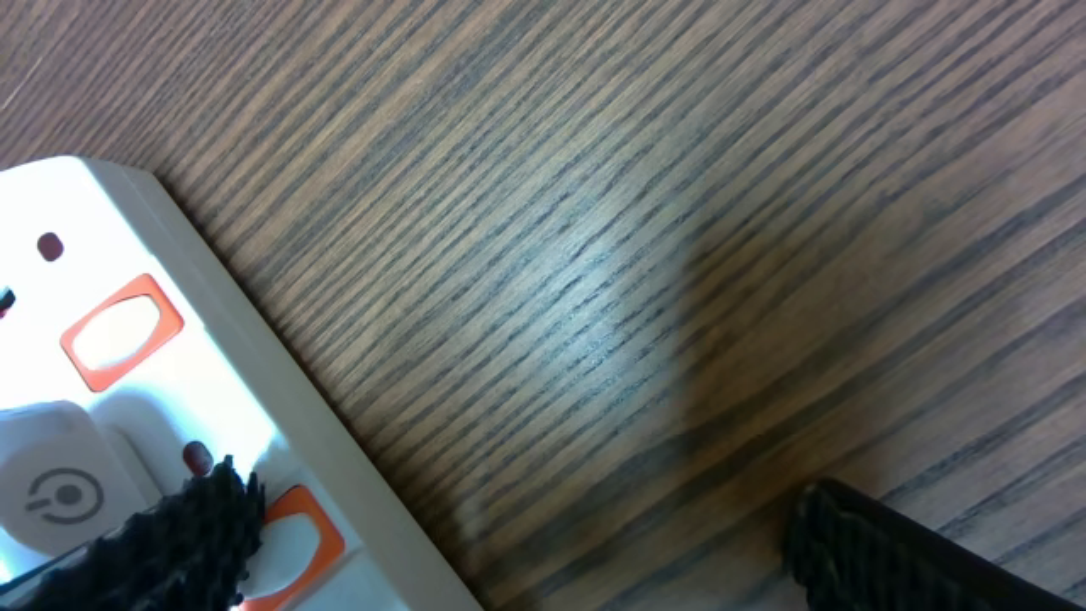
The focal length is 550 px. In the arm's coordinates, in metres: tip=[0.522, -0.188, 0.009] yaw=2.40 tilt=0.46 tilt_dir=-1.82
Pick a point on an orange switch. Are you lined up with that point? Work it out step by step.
Orange switch: at (117, 328)
Spot straight below the gripper: (554, 476)
Gap right in the picture ≈ -0.085 m
Gap up in the picture ≈ 0.029 m
Picture right, in the arm's axes = (cos(yaw), sin(yaw)) = (cos(2.40), sin(2.40)) = (-0.737, 0.675)
Picture up, in the arm's axes = (-sin(yaw), cos(yaw)) = (-0.675, -0.737)
Move = gap right × picture right + gap up × picture up = -0.085 × (-0.737, 0.675) + 0.029 × (-0.675, -0.737) = (0.043, -0.079) m
Goal = tip + move = (0.522, -0.188) + (0.043, -0.079) = (0.565, -0.267) m
Length of the move = √(0.043² + (-0.079)²) = 0.090 m
Lined up (within 0.02 m)? 0.090 ≥ 0.02, so no
